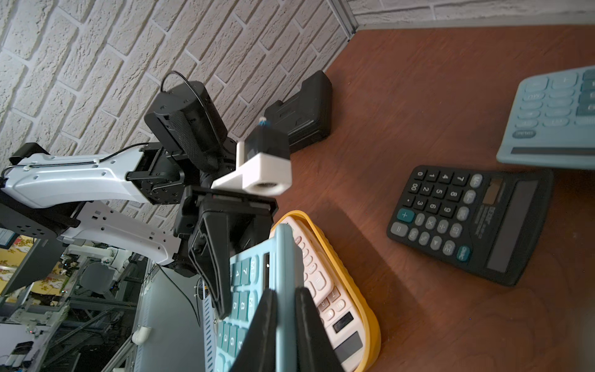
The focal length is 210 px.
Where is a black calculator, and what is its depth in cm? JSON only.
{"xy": [469, 216], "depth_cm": 24.7}
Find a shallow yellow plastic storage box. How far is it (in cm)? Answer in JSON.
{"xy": [368, 318], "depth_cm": 24.6}
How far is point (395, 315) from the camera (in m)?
0.275
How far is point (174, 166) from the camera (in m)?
0.273
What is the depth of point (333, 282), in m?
0.303
